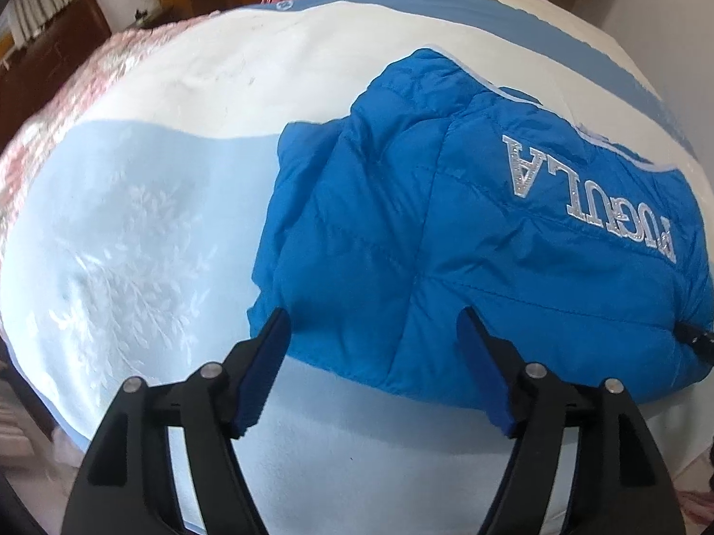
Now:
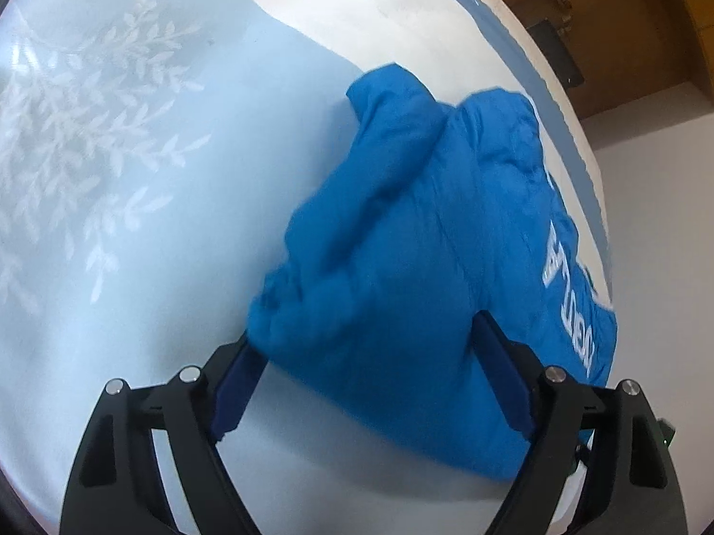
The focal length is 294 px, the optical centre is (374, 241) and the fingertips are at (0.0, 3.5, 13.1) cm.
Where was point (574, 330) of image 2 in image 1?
[608, 219]
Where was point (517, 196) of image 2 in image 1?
[430, 146]
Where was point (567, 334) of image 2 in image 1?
[594, 228]
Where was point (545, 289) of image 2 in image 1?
[520, 202]
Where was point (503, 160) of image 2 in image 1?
[406, 126]
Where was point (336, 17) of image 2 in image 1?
[262, 106]
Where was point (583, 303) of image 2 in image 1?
[622, 184]
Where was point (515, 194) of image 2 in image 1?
[427, 144]
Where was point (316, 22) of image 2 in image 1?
[249, 120]
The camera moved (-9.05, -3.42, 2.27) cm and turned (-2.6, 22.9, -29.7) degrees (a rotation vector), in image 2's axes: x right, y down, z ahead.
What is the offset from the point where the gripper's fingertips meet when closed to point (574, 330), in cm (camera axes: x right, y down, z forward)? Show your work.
Match in image 1: (608, 219)
Lens distortion: large, but it mostly cancels out here
Corrected for the turn = (608, 219) rotated by (2.6, -22.9, 29.7) degrees = (448, 281)
Disparity in x = 448 - 574 = -126 px
Pixels from centre = 448 - 374 = 74 px
Depth = (focal length * move right - pixels from centre * move ahead) / disparity = (294 * (-9.05) - 74 * 2.27) / (-126) = (-2660.7 - 167.98) / (-126) = -2828.68 / (-126) = 22.4 cm
Right of the camera: about 19.1 cm
Down from the camera: about 8.6 cm
From the fingertips = (right, down, depth) - fingertips = (19.1, 8.6, 22.4) - (0.0, 3.5, 13.1) = (19.1, 5.1, 9.3) cm
Would closing now pinch that exact spot? no
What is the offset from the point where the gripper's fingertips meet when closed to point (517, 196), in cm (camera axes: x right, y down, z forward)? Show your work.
Match in image 1: (430, 146)
Lens distortion: large, but it mostly cancels out here
Corrected for the turn = (430, 146) rotated by (2.6, -22.9, 29.7) degrees = (359, 144)
Disparity in x = 359 - 517 = -158 px
Pixels from centre = 359 - 374 = -15 px
Depth = (focal length * move right - pixels from centre * move ahead) / disparity = (294 * (-9.05) - (-15) * 2.27) / (-158) = (-2660.7 - (-34.05)) / (-158) = -2626.65 / (-158) = 16.6 cm
Right of the camera: about 8.9 cm
Down from the camera: about -2.8 cm
From the fingertips = (right, down, depth) - fingertips = (8.9, -2.8, 16.6) - (0.0, 3.5, 13.1) = (8.9, -6.3, 3.5) cm
Would closing now pinch that exact spot? no
